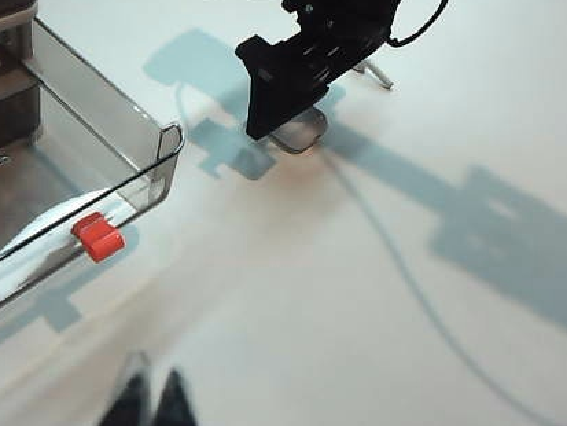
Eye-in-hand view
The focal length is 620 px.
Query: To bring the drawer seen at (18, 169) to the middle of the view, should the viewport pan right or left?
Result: Left.
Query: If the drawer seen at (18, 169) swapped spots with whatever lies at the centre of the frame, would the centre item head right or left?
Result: Left.
